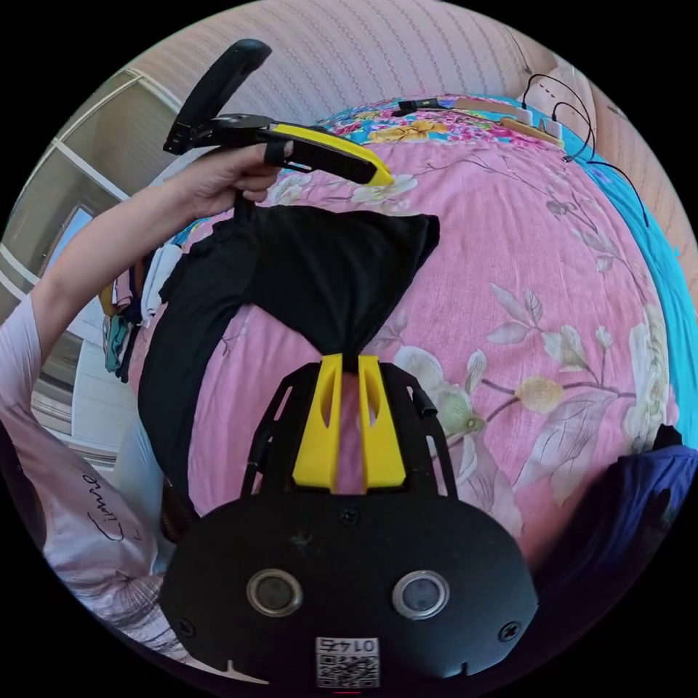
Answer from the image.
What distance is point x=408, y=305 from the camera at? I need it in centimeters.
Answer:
~18.1 centimeters
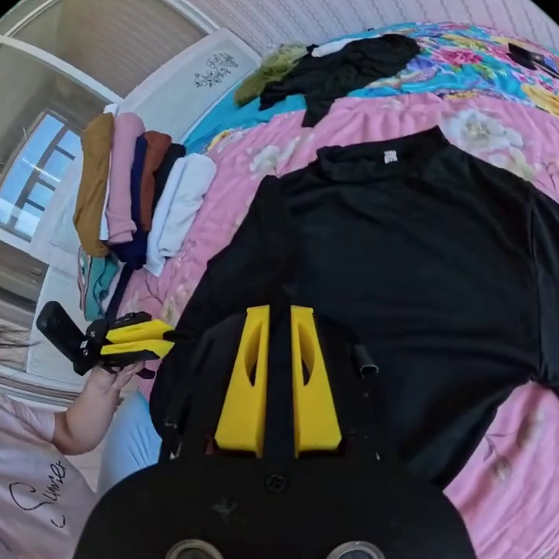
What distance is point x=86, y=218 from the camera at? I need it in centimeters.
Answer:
~38.8 centimeters
